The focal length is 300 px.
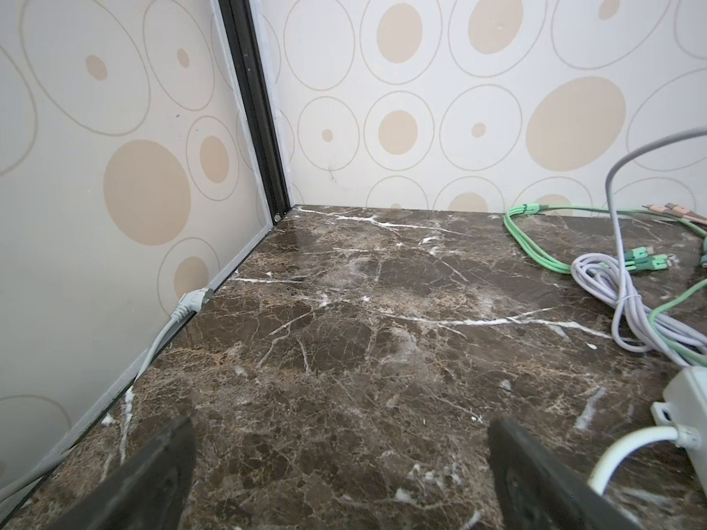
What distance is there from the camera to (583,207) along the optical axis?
17.04 inches

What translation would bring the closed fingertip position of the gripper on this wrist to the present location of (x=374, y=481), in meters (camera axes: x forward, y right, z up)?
(0.083, 0.017, -0.070)

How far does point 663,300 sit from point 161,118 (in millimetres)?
527

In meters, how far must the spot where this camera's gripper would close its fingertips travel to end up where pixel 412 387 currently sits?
0.142

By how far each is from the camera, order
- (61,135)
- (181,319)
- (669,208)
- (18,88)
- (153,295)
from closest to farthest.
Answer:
(18,88)
(61,135)
(153,295)
(181,319)
(669,208)

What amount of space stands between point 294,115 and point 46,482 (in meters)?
0.467

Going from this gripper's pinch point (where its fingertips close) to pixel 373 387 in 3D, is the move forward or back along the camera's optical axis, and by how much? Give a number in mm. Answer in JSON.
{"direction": "forward", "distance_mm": 132}

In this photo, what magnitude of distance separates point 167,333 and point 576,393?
1.308 ft

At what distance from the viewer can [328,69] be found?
424mm

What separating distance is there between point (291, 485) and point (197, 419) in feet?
0.287

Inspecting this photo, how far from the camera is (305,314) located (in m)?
0.293

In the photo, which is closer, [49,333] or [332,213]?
[49,333]

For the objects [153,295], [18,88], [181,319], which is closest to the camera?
[18,88]

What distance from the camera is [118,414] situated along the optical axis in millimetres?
220

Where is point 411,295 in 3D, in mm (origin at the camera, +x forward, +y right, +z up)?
(303, 57, -29)

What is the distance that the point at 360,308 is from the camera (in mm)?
294

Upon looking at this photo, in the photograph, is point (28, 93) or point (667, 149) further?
point (667, 149)

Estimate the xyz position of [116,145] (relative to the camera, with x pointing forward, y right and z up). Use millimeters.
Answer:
(277, -230, 108)

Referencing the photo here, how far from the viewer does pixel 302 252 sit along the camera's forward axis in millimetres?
383

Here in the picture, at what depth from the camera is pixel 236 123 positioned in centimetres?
44.5

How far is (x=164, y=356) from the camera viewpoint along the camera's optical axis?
0.857ft

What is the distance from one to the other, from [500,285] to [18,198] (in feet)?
1.369

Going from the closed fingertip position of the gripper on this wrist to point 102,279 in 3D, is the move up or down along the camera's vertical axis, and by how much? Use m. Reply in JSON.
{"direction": "up", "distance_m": 0.038}

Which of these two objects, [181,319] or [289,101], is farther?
[289,101]

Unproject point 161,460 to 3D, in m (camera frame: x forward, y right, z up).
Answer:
(0.074, -0.050, -0.047)

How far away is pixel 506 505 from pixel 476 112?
1.416 ft

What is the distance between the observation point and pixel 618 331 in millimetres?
252
